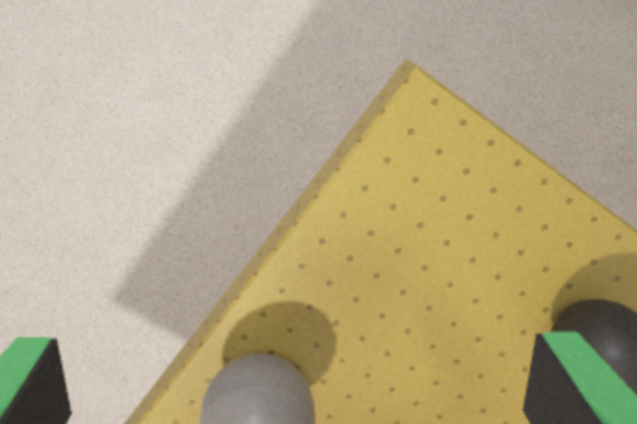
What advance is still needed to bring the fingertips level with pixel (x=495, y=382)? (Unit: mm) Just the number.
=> 178
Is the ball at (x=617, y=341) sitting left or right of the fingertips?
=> right
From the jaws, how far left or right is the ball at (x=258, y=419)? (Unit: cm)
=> left: 1.8
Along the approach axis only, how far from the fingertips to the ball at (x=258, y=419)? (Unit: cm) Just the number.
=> 11.7
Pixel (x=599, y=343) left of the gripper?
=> No.
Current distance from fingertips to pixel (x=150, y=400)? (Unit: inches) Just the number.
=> 11.1
